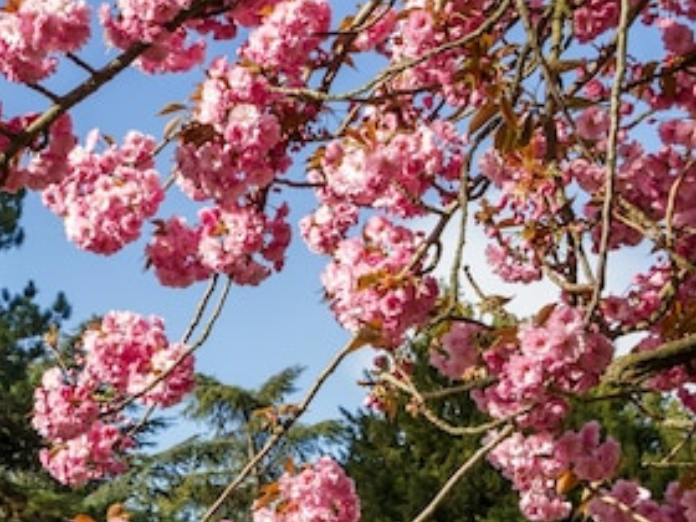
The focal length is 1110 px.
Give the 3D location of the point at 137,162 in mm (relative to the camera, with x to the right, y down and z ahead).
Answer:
(-611, -286, 3196)

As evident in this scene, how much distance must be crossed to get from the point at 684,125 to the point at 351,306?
3.78ft

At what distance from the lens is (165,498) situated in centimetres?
1768

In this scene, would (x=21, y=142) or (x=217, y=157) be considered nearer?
(x=21, y=142)

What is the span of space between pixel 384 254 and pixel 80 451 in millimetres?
1549

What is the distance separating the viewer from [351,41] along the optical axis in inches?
118

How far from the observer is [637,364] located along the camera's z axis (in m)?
2.13

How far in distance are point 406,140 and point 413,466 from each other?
18.3ft

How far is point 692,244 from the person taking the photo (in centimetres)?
340

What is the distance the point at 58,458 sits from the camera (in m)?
3.91

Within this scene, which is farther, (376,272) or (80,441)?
(80,441)

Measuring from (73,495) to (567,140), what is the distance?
10.1 meters

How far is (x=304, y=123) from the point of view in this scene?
3.00 metres

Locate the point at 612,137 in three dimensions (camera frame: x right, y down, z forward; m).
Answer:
(0.44, -0.21, 1.95)

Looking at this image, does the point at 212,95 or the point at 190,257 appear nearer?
the point at 212,95

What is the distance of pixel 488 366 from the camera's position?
115 inches

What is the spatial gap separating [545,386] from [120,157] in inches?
58.4

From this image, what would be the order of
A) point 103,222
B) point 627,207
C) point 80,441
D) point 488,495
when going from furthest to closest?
point 488,495
point 80,441
point 103,222
point 627,207

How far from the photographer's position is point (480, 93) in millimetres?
2947

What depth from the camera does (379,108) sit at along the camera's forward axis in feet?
10.4

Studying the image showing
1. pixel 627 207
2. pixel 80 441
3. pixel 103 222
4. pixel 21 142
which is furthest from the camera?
pixel 80 441

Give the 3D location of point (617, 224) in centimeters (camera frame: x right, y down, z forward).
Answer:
(75, -10, 324)

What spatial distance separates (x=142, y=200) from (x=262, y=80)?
0.56 metres
